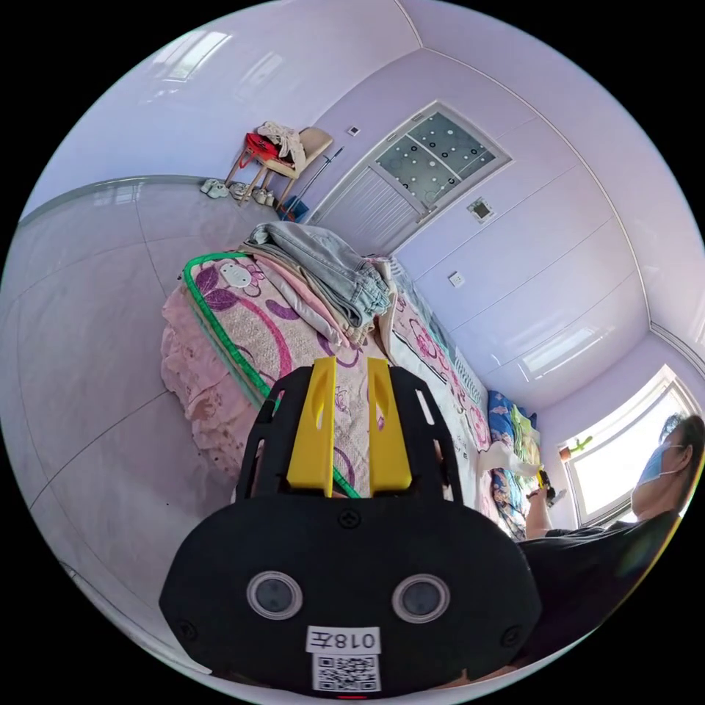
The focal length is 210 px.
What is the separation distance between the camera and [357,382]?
516 mm

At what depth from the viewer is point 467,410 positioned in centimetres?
112.7

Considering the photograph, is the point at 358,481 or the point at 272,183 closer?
the point at 358,481

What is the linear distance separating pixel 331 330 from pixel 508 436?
4.985ft

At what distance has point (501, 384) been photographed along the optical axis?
1.786 metres

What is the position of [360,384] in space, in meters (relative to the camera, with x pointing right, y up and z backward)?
(0.016, -0.065, -0.522)

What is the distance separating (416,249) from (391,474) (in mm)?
1975

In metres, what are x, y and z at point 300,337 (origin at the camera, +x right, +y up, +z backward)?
(-0.120, 0.047, -0.449)

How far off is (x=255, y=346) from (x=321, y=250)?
0.297 meters

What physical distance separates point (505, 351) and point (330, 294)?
1897 mm

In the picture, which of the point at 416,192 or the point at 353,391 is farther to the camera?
the point at 416,192

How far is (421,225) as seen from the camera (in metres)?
1.554

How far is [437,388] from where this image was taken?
91.5 centimetres

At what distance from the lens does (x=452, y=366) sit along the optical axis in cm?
137.9

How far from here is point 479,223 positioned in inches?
52.61

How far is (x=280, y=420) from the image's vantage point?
8.1cm

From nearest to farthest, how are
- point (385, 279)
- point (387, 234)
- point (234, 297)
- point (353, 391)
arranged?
point (234, 297) → point (353, 391) → point (385, 279) → point (387, 234)

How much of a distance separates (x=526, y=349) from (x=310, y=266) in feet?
6.748

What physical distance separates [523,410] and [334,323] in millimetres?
2154

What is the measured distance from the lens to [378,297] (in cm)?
53.7

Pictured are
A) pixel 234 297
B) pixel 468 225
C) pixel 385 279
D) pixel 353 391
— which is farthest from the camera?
pixel 468 225

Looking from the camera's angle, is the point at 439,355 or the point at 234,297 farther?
the point at 439,355

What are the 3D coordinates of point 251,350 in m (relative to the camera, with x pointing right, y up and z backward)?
(-0.194, 0.015, -0.360)
